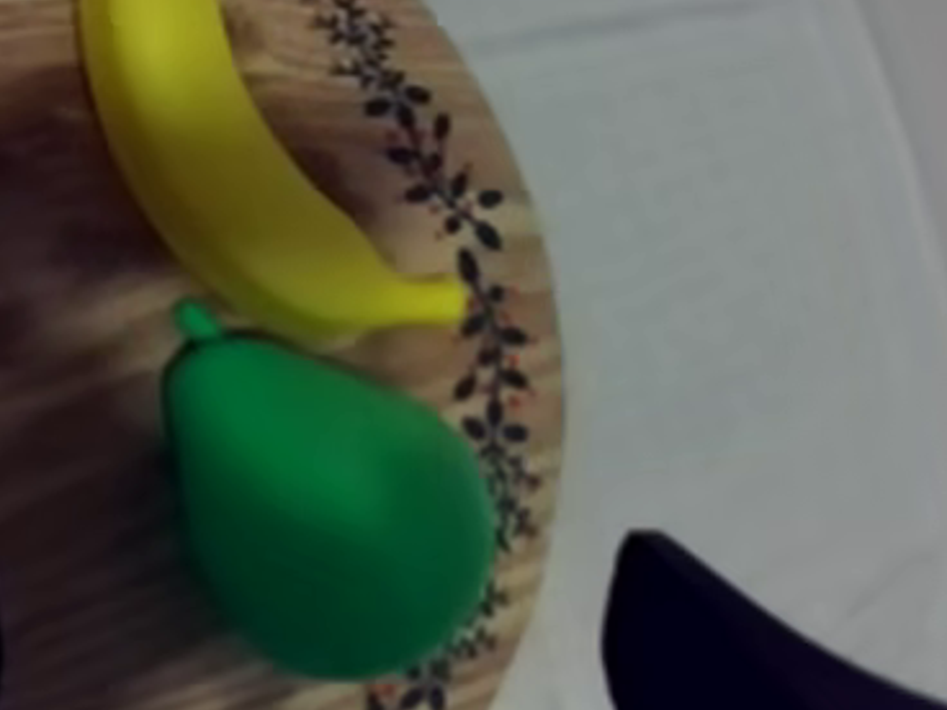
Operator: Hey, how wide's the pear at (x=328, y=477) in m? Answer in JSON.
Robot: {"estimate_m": 0.065}
